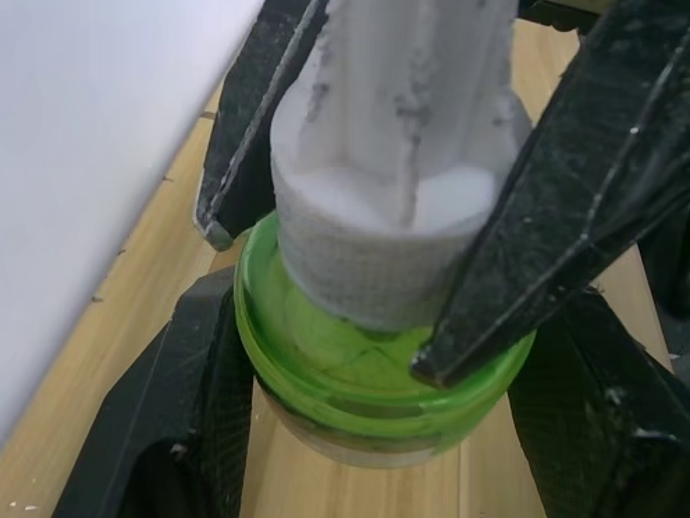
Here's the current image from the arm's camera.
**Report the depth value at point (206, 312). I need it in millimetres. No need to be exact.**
69mm.

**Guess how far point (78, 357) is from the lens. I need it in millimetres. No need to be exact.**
257mm.

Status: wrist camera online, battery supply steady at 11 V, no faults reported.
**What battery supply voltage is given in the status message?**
11 V

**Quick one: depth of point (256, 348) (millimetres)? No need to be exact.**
67mm.

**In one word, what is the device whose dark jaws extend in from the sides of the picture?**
Gripper

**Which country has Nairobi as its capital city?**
Kenya

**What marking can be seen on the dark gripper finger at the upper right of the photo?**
It has pale scratches and scuff marks on its dark surface.

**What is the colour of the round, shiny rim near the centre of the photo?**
Bright green

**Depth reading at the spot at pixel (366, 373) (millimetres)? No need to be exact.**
68mm.

